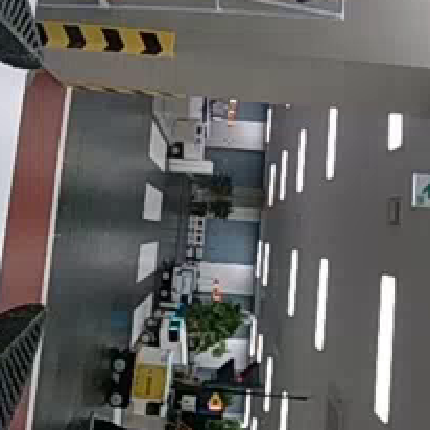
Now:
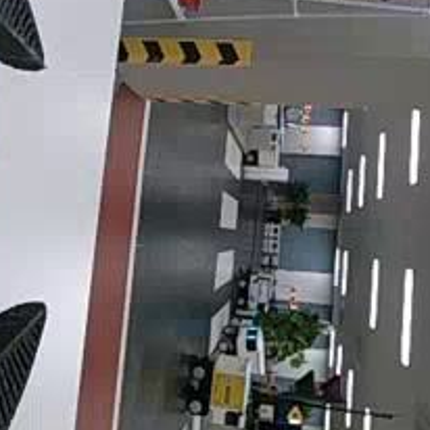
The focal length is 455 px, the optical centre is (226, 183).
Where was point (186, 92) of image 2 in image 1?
[109, 81]
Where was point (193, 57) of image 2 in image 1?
[115, 45]
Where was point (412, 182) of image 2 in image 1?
[328, 177]
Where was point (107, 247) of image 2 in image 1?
[23, 237]
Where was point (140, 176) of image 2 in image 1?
[59, 166]
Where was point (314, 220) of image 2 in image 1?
[238, 213]
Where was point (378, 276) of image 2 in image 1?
[297, 267]
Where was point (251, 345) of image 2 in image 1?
[173, 336]
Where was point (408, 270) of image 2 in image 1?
[323, 260]
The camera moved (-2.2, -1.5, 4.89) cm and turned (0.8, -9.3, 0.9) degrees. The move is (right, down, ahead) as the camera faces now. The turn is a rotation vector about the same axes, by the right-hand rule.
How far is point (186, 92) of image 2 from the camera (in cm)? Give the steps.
Same point in image 1: (109, 81)
Lens distortion: small
Corrected for the turn = (109, 81) rotated by (-0.8, 9.3, -0.9) degrees = (184, 92)
Disparity in x = 184 - 186 = -2 px, too small to triangulate
Depth ~ 283.6 cm
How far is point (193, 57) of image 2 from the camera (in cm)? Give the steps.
Same point in image 1: (115, 45)
Lens distortion: small
Corrected for the turn = (115, 45) rotated by (-0.8, 9.3, -0.9) degrees = (189, 57)
Disparity in x = 189 - 193 = -4 px, too small to triangulate
Depth ~ 228.2 cm
